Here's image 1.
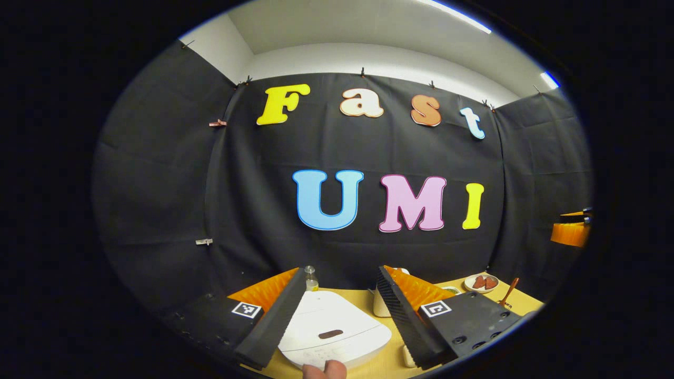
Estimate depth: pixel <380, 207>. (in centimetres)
76.0 centimeters
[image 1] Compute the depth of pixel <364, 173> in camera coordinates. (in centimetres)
77.4 centimeters
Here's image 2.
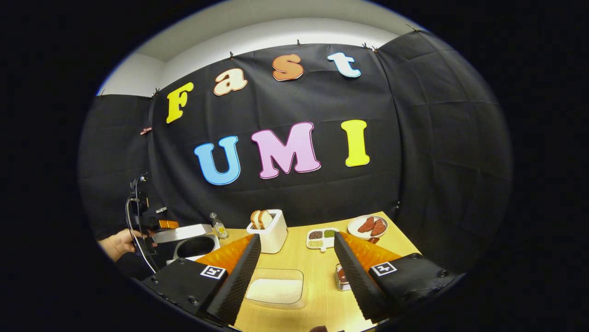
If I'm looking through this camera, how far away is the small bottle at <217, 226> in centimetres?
69.4 centimeters
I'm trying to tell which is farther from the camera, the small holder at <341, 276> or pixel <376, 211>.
pixel <376, 211>
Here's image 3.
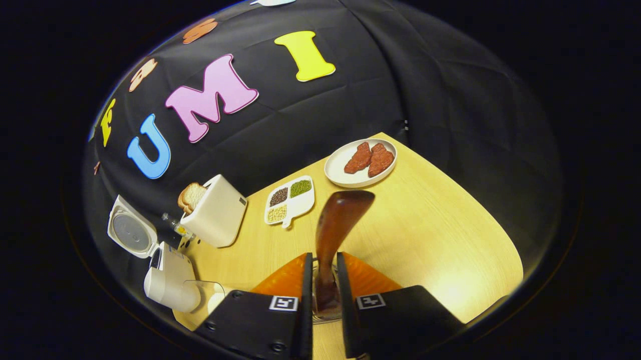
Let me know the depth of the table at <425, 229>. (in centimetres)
21.1 centimeters
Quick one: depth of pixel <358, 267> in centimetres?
10.5 centimeters
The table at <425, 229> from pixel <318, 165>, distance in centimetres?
38.0 centimeters
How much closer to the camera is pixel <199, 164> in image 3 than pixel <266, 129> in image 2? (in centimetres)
26.1 centimeters
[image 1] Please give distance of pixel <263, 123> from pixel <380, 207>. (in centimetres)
78.7 centimeters
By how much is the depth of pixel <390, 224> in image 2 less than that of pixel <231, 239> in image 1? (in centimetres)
15.9 centimeters
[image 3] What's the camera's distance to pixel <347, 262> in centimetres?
11.5 centimeters
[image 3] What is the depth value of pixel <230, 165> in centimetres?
59.9 centimeters
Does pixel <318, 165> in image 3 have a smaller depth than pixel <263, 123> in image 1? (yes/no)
yes
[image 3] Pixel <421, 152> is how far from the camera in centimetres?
72.1 centimeters
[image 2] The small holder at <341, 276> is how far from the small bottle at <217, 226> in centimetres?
69.1 centimeters
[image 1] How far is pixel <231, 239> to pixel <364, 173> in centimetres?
78.8 centimeters
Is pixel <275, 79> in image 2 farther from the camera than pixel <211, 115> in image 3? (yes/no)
yes
